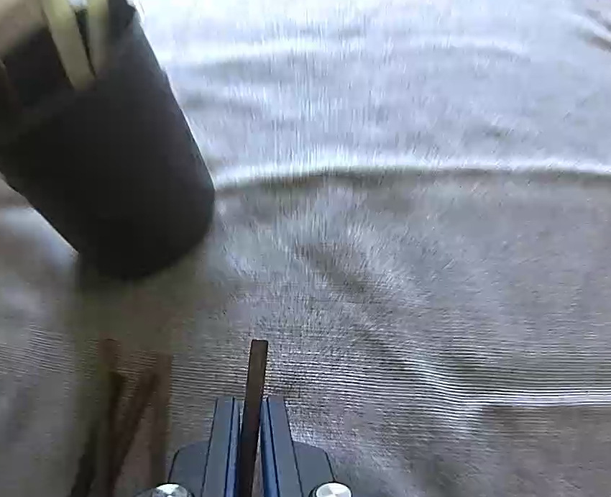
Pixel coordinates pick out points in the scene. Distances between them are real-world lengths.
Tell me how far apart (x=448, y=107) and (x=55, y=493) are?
27.2 centimetres

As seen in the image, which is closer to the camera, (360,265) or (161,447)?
(161,447)

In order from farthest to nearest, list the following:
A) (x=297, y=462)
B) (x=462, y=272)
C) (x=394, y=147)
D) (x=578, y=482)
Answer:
(x=394, y=147) → (x=462, y=272) → (x=578, y=482) → (x=297, y=462)

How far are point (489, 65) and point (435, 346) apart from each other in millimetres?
188

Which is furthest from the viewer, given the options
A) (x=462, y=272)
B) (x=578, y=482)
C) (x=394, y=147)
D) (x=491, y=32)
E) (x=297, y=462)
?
(x=491, y=32)

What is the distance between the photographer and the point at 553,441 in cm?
13.9

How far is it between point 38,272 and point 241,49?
0.632 feet

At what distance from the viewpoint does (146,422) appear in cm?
15.8

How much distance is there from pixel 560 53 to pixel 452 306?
22.0 cm

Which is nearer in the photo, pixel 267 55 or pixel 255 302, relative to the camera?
pixel 255 302

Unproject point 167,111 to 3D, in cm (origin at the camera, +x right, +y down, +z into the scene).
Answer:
(-5.1, -5.4, 15.7)

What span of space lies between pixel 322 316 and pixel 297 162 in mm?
83

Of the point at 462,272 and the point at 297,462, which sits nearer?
the point at 297,462

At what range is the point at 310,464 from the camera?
0.305 feet

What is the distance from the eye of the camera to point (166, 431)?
0.155 metres

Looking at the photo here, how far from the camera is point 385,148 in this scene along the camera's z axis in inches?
8.52

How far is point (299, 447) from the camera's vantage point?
10.0 centimetres

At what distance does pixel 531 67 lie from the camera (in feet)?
0.805

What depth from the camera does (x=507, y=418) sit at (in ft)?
0.479

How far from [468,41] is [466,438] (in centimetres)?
24.5

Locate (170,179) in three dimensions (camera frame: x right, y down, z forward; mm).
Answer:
(-53, -28, 167)

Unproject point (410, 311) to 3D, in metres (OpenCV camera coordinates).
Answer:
(0.042, 0.024, 0.172)

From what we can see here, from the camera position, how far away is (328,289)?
181mm
